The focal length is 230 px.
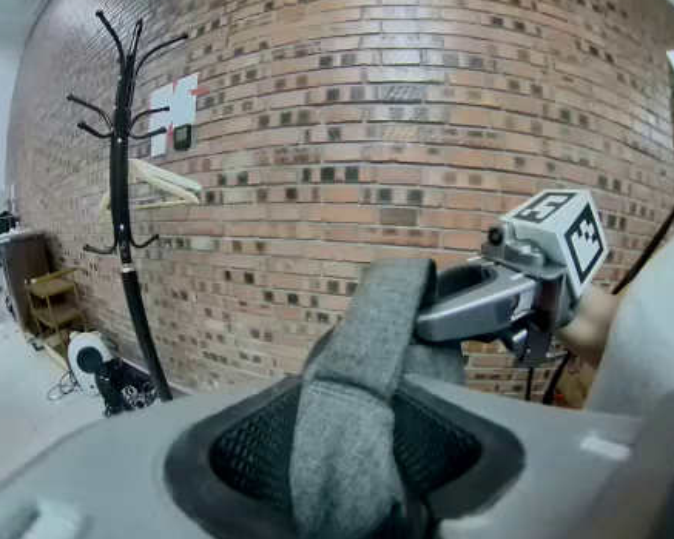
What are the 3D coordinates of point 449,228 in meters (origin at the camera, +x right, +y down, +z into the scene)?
(0.335, -0.122, 0.645)

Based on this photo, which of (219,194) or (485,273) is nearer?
(485,273)

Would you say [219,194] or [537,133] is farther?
[219,194]

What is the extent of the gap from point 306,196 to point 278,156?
0.536 ft

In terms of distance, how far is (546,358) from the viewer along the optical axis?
6.80 inches

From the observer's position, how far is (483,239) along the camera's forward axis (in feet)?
2.06

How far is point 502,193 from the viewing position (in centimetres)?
58.1

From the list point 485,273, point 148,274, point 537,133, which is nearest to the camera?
point 485,273

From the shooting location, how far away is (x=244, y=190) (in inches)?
29.61

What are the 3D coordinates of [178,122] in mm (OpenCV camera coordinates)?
(-638, -585, 738)

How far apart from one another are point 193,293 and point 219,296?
15.3 cm

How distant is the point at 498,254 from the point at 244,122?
840mm

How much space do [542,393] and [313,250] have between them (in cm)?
112.0

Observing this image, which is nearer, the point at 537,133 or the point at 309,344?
the point at 537,133

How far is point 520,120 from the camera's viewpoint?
50.7 centimetres

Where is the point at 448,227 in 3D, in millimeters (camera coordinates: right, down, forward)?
(330, -127, 645)

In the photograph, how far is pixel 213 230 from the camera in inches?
32.43

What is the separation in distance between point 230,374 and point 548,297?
1.21 m

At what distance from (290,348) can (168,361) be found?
2.784ft

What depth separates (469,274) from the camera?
213 millimetres

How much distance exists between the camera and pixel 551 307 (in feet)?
0.49

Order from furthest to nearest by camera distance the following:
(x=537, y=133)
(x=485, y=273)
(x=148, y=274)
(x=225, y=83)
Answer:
(x=148, y=274)
(x=225, y=83)
(x=537, y=133)
(x=485, y=273)

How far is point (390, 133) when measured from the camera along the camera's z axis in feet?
2.00
